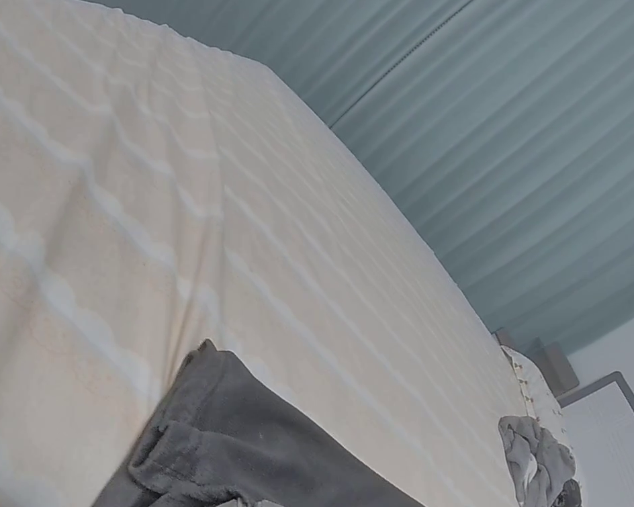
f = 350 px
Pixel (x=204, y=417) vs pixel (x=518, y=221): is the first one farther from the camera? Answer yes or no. no
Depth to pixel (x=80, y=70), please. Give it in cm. around 29.4 cm
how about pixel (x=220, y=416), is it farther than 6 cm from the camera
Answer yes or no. yes
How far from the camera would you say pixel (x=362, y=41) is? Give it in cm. around 142.2 cm
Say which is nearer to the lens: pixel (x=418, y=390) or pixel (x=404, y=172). pixel (x=418, y=390)
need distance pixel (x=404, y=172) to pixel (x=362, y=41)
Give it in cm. around 58.4 cm
